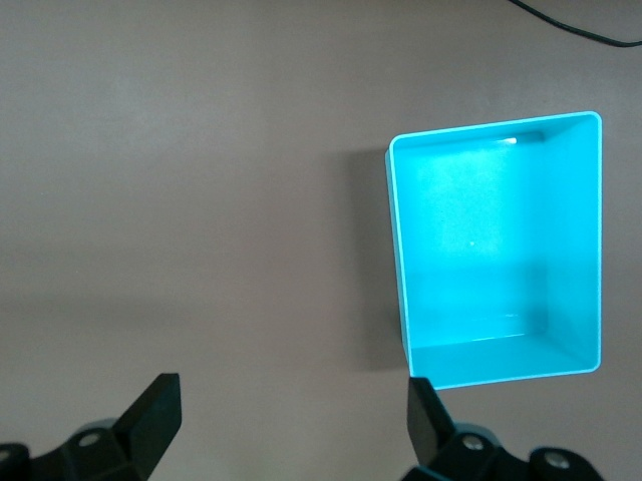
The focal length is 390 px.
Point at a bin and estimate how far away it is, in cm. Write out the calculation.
Position in the image: (400, 251)
Opposite edges: (395, 261), (602, 242)
Size in the image = sqrt((602 - 395)**2 + (261 - 242)**2) = 208 px
Real size ~ 25.1 cm
Distance from the camera = focal length * real size / size in the image = 390 * 25.1 / 208 = 47.1 cm
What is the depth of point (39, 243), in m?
0.564
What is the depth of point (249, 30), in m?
0.514
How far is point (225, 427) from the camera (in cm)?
61.5
